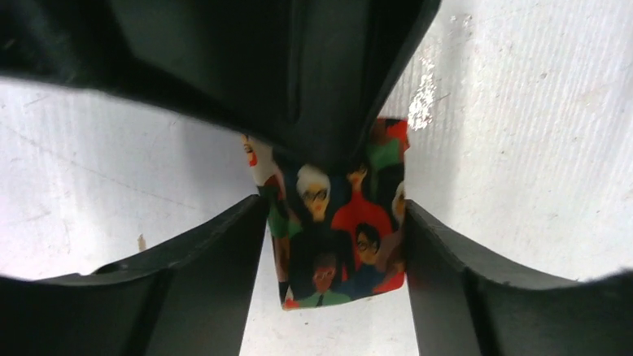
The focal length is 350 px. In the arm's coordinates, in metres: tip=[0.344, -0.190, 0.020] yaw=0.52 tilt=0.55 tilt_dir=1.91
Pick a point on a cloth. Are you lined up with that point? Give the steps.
Cloth: pixel (336, 213)
Going straight down, the gripper lands at: (330, 205)
Gap right in the image ≈ 0.000 m
Gap up in the image ≈ 0.012 m (as if seen from straight overhead; perspective puts the point's pixel below the landing spot)
Image right, in the arm's axes = (cos(yaw), sin(yaw)) = (cos(0.52), sin(0.52)) = (0.868, 0.497)
Image up, in the arm's axes = (-sin(yaw), cos(yaw)) = (-0.497, 0.868)
Move = gap right × image right + gap up × image up = 0.000 × (0.868, 0.497) + 0.012 × (-0.497, 0.868) = (-0.006, 0.010) m
Target = tip + move = (0.344, -0.190) + (-0.006, 0.010) = (0.338, -0.180) m
Distance to move = √((-0.006)² + 0.010²) = 0.012 m
Lined up (within 0.02 m)? 0.012 < 0.02, so yes
